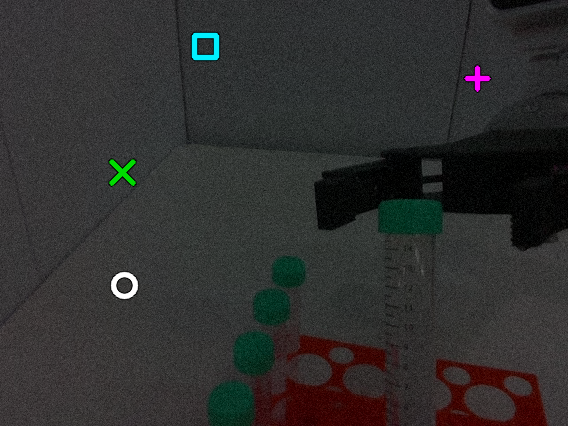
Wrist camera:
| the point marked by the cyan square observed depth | 75.4 cm. |
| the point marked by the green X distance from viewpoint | 64.0 cm. |
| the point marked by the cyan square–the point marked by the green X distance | 23.2 cm. |
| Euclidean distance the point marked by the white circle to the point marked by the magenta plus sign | 51.4 cm. |
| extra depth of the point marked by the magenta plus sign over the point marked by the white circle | 20.6 cm. |
